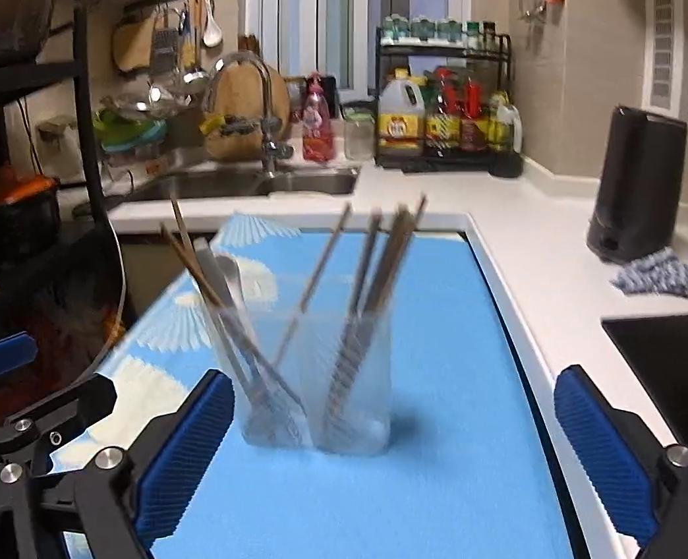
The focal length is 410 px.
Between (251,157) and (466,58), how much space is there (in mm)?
745

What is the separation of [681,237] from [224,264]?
32.72 inches

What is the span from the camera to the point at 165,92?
3.765 feet

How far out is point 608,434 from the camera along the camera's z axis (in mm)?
77

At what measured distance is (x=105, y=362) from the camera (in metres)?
0.437

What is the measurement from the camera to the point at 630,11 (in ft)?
1.902

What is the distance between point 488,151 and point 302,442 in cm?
101.4

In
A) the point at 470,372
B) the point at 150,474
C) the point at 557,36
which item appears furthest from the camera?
the point at 557,36

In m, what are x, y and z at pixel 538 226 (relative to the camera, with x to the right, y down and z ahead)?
(0.356, -0.097, 0.681)

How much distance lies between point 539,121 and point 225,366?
2.991 feet

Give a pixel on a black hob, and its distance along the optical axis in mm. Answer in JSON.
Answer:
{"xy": [677, 353], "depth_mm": 326}

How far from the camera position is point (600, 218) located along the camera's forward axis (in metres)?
0.503

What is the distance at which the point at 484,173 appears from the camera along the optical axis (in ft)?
3.477

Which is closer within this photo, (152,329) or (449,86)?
(152,329)

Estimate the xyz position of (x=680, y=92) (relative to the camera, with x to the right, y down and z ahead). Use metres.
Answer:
(0.668, -0.378, 0.538)

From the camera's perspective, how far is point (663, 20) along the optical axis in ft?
1.708

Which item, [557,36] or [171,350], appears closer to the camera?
[171,350]

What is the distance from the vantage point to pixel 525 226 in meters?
0.683
